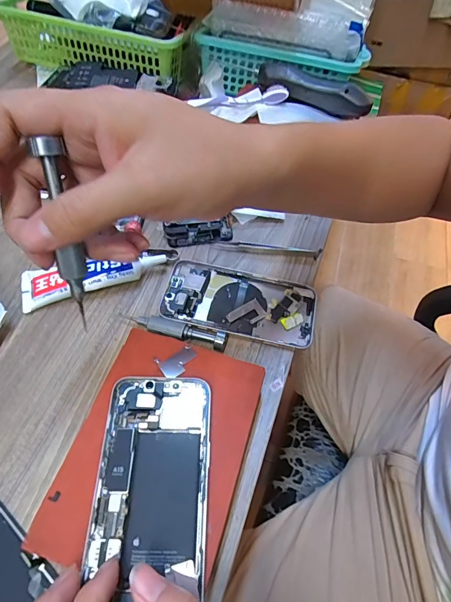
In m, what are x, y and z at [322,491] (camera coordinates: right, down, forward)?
(0.121, 0.238, 0.468)

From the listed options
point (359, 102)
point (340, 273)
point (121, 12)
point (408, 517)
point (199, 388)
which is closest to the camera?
point (199, 388)

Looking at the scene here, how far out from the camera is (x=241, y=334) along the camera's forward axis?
34.6 cm

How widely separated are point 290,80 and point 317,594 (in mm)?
562

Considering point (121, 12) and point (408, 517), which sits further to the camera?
point (121, 12)

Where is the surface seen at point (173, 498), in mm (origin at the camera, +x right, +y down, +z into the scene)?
(-33, 127, 241)

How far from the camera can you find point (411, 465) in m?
0.39

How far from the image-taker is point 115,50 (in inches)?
20.02

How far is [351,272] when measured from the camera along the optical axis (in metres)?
1.27

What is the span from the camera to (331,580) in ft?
1.23

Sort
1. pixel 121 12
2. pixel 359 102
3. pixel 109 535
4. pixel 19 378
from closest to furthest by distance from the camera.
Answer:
1. pixel 109 535
2. pixel 19 378
3. pixel 359 102
4. pixel 121 12

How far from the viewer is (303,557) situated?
15.53 inches

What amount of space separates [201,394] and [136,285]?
0.501 ft

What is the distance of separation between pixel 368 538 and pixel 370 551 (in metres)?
0.01

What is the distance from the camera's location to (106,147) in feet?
0.61

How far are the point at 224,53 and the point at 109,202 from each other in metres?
0.42

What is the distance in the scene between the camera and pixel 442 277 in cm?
129.9

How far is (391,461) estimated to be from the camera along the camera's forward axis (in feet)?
1.31

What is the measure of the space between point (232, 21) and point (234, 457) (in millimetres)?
502

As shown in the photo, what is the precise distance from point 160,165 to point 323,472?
0.51m

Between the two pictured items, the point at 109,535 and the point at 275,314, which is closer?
the point at 109,535

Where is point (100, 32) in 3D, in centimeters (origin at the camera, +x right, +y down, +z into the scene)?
(-16.6, -35.6, 49.7)

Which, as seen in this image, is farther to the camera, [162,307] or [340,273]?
[340,273]
